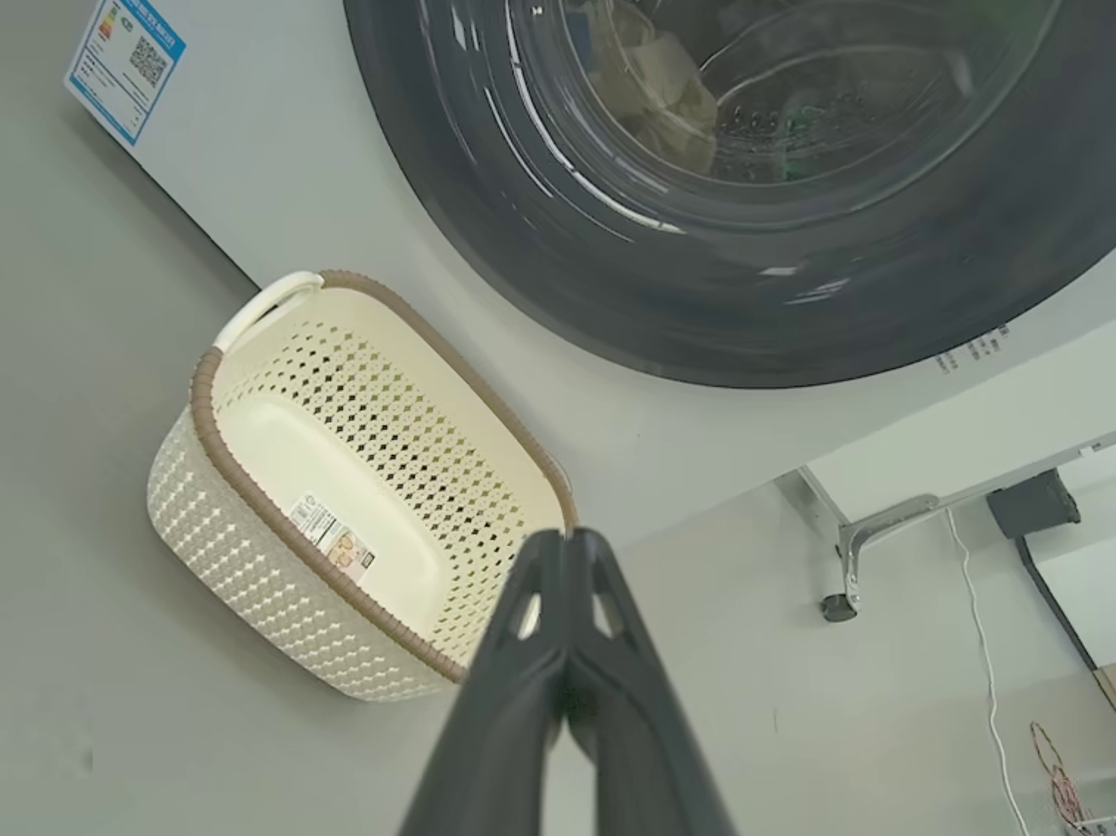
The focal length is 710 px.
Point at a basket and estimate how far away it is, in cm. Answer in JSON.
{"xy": [358, 484], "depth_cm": 59.4}
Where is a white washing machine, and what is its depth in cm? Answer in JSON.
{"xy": [744, 171], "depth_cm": 45.1}
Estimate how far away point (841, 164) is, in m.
0.421
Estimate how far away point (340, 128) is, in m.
0.479
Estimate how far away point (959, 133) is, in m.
0.376
